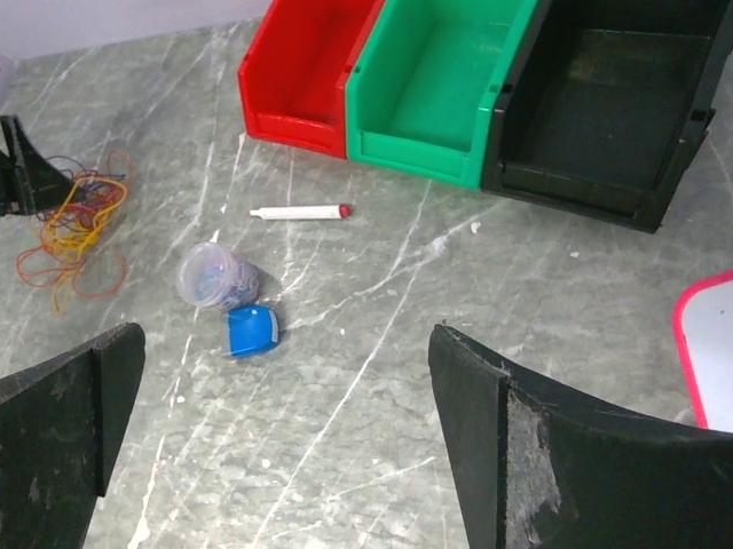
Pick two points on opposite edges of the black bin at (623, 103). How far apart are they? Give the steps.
Physical span ≈ 12.3 cm
Edges: (516, 57), (706, 127)
Span in pixels = √((706 − 516)² + (127 − 57)²) = 202 px
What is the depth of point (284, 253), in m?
0.482
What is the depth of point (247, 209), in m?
0.517
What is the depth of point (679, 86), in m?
0.371
